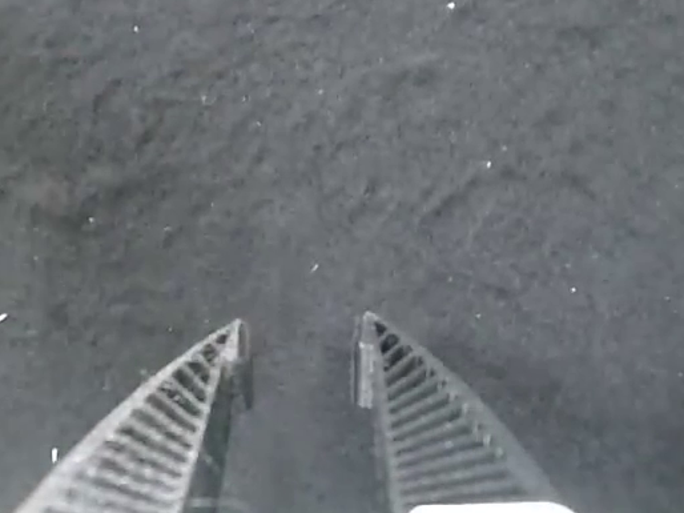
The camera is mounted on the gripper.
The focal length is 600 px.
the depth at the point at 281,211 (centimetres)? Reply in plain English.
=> The distance from the camera to the point at 281,211 is 15.7 centimetres.
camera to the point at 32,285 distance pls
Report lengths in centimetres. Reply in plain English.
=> The distance between the lens and the point at 32,285 is 15.3 centimetres.
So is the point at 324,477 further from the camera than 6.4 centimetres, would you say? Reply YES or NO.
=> YES
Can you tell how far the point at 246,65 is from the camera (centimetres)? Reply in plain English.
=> The point at 246,65 has a depth from the camera of 16.5 centimetres.
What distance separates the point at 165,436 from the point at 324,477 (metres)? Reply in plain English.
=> Straight-line distance, the point at 165,436 to the point at 324,477: 0.060 metres.
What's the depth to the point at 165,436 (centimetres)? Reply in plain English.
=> From the viewpoint of this photo, the point at 165,436 is 9.4 centimetres away.
